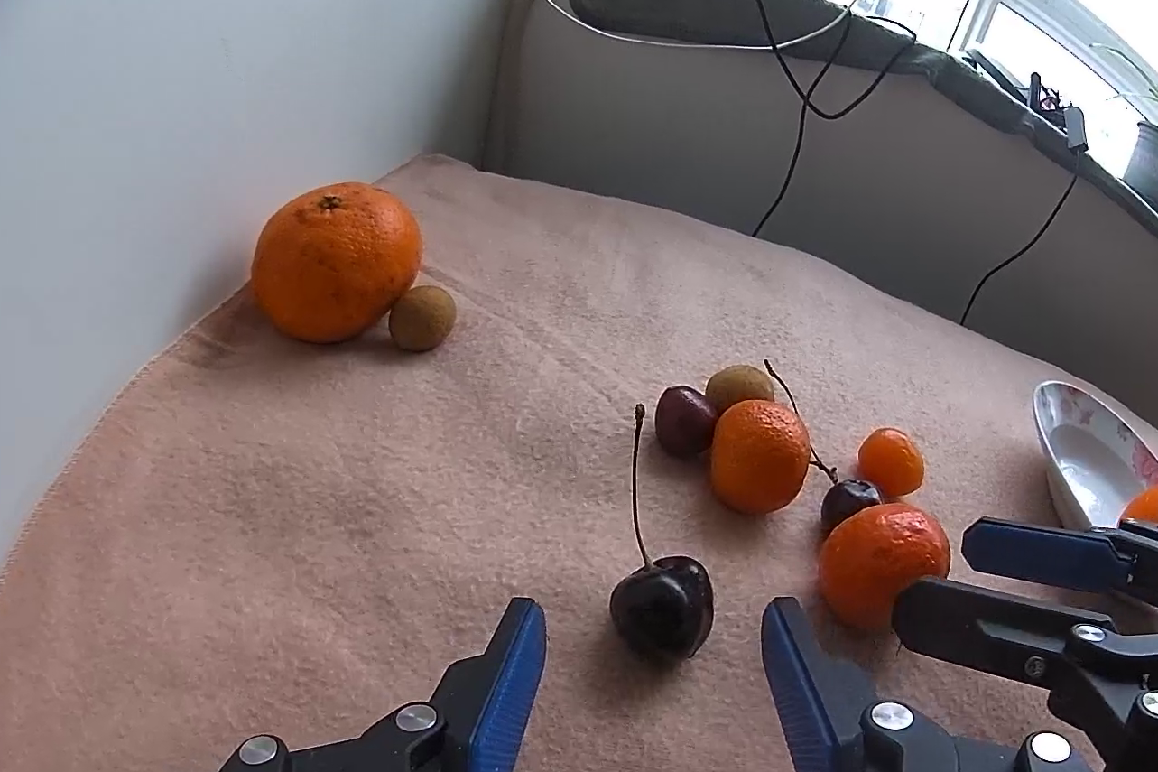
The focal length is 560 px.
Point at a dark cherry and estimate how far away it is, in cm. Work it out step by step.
Pixel: (688, 416)
Opposite edges: (675, 456), (693, 388)
Apparent size = √((693 − 675)² + (456 − 388)²) = 70 px
Real size ≈ 2.4 cm
Depth = focal length × real size / apparent size = 560 × 2.4 / 70 = 19.2 cm
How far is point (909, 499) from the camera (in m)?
0.214
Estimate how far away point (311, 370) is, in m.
0.174
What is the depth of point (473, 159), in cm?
43.0
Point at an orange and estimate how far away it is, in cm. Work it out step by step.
Pixel: (763, 441)
Opposite edges: (760, 400), (760, 514)
Apparent size = 514 − 400 = 114 px
Real size ≈ 3.7 cm
Depth = focal length × real size / apparent size = 560 × 3.7 / 114 = 18.2 cm
